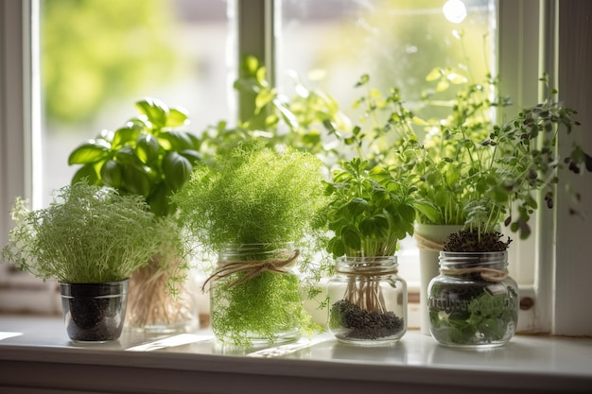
From the lens, the twine bow located at (x=251, y=268) is about 1.147 m away.
Measured point to point, the glass jar located at (x=256, y=295) and the spot at (x=29, y=11) are 0.621 m apart.
Looking through the camera, the spot at (x=76, y=92) is about 1.473 m away.
The estimated depth of the glass jar with plant located at (x=151, y=179) from the camera is 1.287 m.
The dill plant located at (x=256, y=231) sits 1.161 m from the camera.
The distance of the dill plant located at (x=256, y=231) from the twine bow located at (x=251, y=268) is about 0.045 m.
